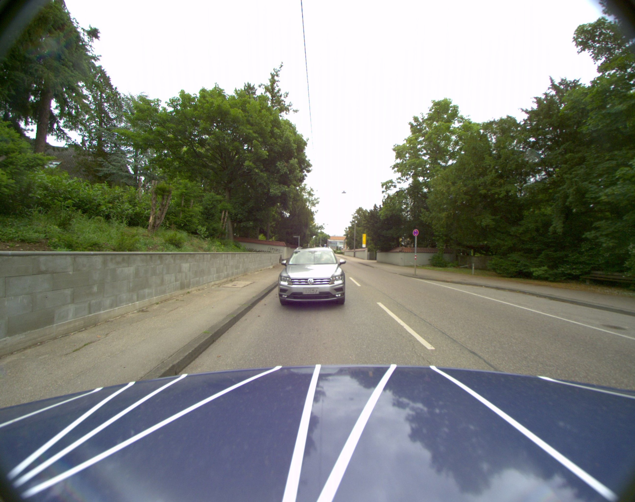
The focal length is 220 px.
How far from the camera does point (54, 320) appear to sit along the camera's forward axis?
3.29 meters

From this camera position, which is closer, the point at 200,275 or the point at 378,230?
the point at 200,275

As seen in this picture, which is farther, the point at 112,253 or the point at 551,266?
the point at 551,266

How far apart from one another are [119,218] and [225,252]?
5.26m

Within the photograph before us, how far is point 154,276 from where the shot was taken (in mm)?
5308

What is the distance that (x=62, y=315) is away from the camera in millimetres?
3396

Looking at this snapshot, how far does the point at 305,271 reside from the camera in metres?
6.21

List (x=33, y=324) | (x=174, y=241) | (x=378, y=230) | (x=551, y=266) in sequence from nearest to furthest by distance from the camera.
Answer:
1. (x=33, y=324)
2. (x=174, y=241)
3. (x=551, y=266)
4. (x=378, y=230)

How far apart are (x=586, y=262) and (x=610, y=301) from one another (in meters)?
4.22

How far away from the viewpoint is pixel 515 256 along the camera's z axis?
43.1 feet

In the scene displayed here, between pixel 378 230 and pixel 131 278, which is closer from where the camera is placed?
pixel 131 278

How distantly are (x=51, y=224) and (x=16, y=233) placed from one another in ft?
4.29

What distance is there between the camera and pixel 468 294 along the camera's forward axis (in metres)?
8.67

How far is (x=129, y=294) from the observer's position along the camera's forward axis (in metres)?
4.60

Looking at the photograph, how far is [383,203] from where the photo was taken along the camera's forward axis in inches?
1070

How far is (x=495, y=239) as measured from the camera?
46.4 ft

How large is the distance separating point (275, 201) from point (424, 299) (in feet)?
40.1

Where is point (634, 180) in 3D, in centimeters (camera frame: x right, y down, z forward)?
(889, -206, 628)

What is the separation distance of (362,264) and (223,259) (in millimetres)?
20028

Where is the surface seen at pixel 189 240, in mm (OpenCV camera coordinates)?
(-6273, -636, 10797)

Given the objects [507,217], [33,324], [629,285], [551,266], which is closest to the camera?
[33,324]

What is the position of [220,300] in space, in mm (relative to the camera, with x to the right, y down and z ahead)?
(-2931, 1386, 6625)

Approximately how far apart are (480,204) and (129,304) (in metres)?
19.7
